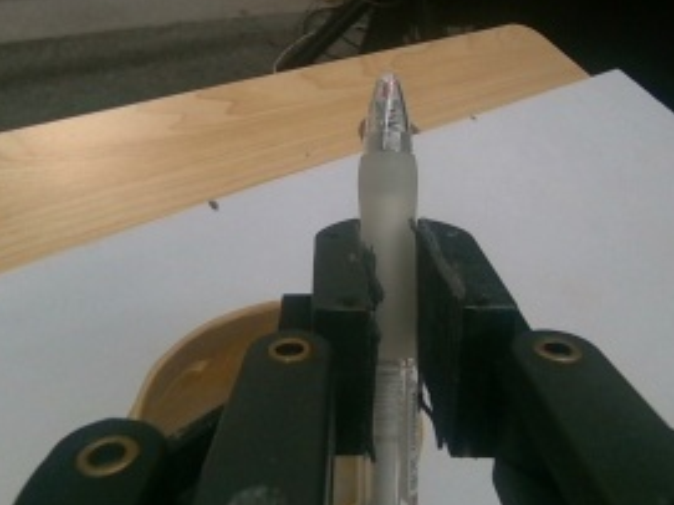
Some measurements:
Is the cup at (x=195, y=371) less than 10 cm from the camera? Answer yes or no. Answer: No
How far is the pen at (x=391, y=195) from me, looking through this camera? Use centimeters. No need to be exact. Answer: That's 11 cm.
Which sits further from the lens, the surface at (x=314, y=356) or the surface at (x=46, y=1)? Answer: I'd go with the surface at (x=46, y=1).
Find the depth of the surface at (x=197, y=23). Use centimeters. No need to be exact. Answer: Depth: 144 cm.
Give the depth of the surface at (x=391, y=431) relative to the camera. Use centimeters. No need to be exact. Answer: 9 cm from the camera.
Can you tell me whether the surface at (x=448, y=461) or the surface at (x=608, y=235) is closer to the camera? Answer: Should be the surface at (x=448, y=461).
